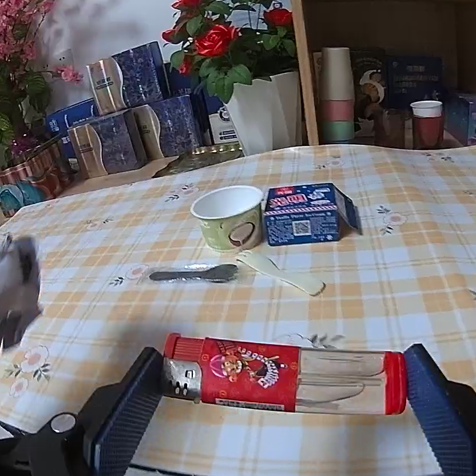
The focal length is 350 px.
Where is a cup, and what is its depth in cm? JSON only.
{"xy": [231, 222], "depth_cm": 37.9}
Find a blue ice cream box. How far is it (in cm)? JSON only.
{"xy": [301, 214], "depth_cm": 38.6}
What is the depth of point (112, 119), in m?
0.803
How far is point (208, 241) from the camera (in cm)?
40.8
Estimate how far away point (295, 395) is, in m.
0.107
